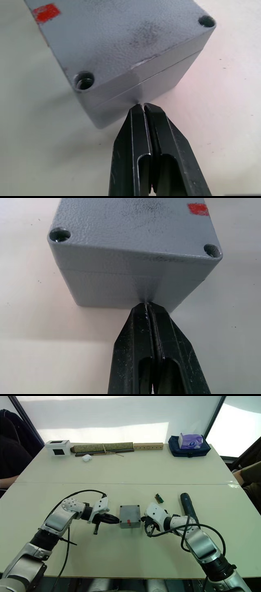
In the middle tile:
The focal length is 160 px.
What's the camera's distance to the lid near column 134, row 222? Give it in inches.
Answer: Close to 2.6 in.
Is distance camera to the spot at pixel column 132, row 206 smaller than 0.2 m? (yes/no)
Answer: yes
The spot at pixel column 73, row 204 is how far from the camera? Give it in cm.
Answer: Roughly 6.8 cm from the viewpoint.
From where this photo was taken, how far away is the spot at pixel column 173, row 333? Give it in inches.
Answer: Approximately 2.6 in.
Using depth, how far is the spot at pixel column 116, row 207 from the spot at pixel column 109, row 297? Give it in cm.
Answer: roughly 4.5 cm
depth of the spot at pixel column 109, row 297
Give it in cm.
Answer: Around 9.1 cm.
